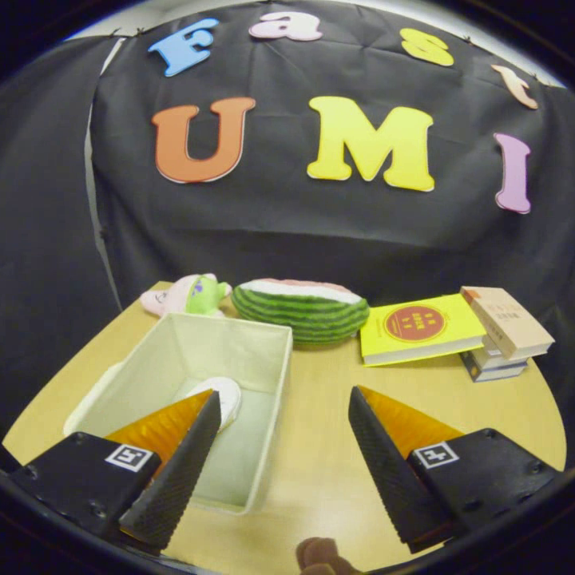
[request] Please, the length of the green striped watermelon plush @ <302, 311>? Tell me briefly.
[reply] I'd say 285 mm.
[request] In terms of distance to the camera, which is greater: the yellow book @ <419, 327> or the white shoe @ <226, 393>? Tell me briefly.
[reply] The yellow book is the more distant one.
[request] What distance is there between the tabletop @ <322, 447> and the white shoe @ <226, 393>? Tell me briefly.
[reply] Looks like 178 mm.
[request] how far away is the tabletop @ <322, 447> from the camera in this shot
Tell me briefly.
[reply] Looks like 315 mm.
